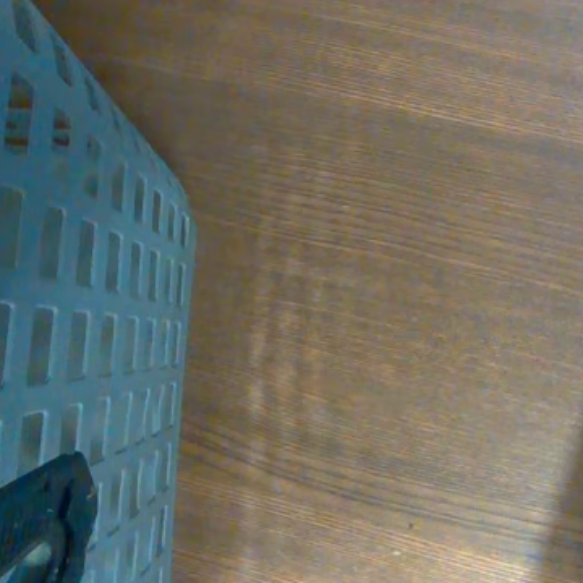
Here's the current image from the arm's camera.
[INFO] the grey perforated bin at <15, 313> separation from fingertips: 0.131 m.
